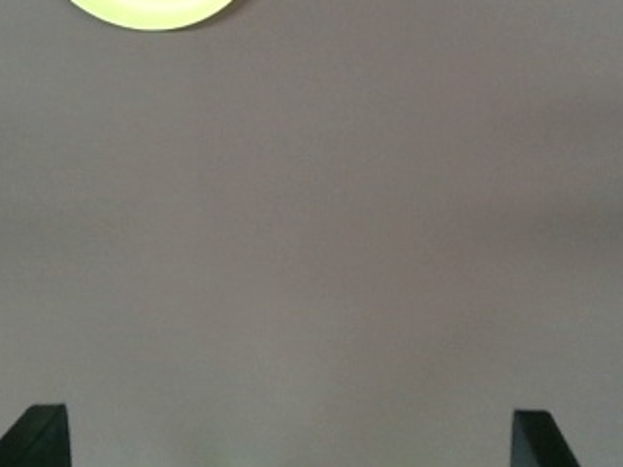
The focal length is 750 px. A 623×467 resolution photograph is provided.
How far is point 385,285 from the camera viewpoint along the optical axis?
650 millimetres

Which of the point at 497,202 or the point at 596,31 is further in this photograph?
the point at 497,202

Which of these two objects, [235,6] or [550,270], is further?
[550,270]

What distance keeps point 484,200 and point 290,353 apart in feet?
0.719

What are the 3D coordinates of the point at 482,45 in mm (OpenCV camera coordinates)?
(132, -145, 563)

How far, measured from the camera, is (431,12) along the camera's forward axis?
1.823ft

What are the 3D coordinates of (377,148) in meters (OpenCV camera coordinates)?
(0.053, -0.069, 0.601)

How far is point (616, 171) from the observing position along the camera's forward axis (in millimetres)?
597

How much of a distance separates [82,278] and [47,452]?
21.17 inches

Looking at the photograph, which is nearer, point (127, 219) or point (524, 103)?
point (524, 103)

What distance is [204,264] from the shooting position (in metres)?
0.652

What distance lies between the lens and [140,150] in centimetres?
61.4

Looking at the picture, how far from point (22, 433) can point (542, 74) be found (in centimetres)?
51.2

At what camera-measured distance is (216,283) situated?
65.8 centimetres

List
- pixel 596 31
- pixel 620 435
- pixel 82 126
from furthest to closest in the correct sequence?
pixel 620 435 → pixel 82 126 → pixel 596 31

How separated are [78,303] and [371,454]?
30.1 centimetres

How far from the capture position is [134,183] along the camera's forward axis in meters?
0.626

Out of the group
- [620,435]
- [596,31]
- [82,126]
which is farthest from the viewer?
[620,435]

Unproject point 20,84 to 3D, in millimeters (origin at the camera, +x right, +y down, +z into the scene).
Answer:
(-231, -119, 597)

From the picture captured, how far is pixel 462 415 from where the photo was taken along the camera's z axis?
69.9 cm

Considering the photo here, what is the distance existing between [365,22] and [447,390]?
1.110ft

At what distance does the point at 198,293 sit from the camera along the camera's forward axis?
2.177ft
